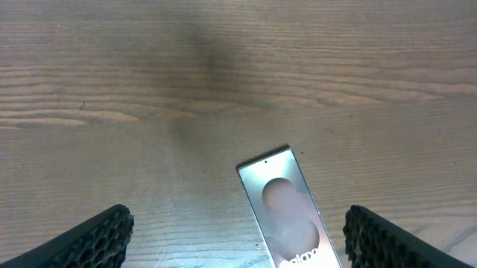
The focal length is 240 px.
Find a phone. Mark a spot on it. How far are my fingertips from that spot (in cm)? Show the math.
Where the fingertips would meet: pixel (238, 219), depth ≈ 9.5 cm
Phone: pixel (294, 231), depth ≈ 29.5 cm
Forward = object depth - fingertip depth = 29.5 - 9.5 = 20.0 cm
Right of the fingertips ≈ 6.6 cm
Down from the fingertips ≈ 8.5 cm
Total distance = √(forward² + right² + down²) = √(20.0² + 6.6² + 8.5²) = 22.7 cm
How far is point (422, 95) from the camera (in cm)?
36.6
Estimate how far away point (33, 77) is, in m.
0.298
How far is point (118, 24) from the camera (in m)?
0.325
